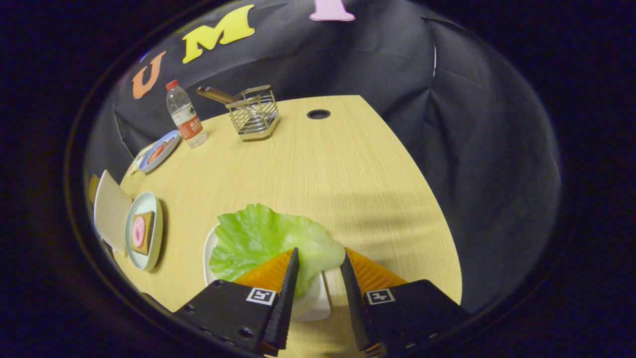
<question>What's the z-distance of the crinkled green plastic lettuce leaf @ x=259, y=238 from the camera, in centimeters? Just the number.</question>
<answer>14.1</answer>
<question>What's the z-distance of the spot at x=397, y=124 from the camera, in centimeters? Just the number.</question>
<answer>63.3</answer>
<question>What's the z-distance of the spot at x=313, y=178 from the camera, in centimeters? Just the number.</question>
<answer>21.3</answer>
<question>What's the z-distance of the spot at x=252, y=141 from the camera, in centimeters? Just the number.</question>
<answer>29.7</answer>
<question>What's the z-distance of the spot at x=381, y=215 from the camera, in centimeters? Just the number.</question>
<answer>16.8</answer>
